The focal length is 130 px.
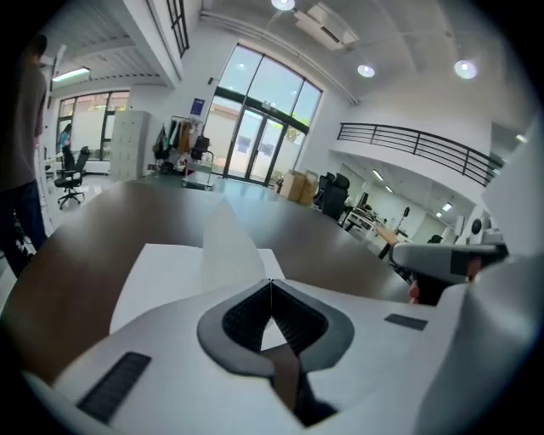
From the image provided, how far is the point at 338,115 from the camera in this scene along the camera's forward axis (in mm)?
4100

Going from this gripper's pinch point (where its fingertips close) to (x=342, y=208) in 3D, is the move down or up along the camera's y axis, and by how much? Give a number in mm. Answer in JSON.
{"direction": "up", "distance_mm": 182}

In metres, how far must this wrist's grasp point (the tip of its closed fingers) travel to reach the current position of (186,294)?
0.18

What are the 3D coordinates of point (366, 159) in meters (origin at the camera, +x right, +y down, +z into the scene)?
(3.424, -2.072, 3.723)

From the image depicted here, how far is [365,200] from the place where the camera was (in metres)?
6.64

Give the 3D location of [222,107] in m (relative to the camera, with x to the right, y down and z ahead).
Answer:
(-1.416, -3.221, 2.943)

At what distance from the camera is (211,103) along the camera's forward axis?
2.64m

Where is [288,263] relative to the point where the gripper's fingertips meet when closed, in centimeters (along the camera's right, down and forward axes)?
(4.1, 7.5, 23.0)

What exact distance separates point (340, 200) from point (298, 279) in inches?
67.00

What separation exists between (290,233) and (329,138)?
18.679ft

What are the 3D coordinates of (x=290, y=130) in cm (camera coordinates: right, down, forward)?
(71.6, -319.0, 415.3)

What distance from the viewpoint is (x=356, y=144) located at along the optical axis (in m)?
3.83

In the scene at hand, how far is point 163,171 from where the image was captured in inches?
106.10

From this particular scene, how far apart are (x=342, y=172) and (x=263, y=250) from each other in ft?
22.47

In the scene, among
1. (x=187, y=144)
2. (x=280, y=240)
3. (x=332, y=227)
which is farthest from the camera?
(x=187, y=144)

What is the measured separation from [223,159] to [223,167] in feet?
0.91

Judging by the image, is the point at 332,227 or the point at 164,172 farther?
the point at 164,172

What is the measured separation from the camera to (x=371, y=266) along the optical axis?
45.9cm

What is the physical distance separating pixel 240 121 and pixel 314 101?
10.038 ft

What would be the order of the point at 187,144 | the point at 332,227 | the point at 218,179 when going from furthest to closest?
1. the point at 218,179
2. the point at 187,144
3. the point at 332,227

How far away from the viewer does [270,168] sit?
4.64 meters

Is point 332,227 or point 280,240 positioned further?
point 332,227

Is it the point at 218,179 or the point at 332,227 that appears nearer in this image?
the point at 332,227

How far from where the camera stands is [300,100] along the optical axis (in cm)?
366.1

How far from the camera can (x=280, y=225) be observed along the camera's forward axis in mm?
528

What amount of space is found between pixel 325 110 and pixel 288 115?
151.7cm

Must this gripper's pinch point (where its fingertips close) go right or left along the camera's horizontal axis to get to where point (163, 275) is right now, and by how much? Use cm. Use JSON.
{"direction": "left", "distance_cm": 20.6}
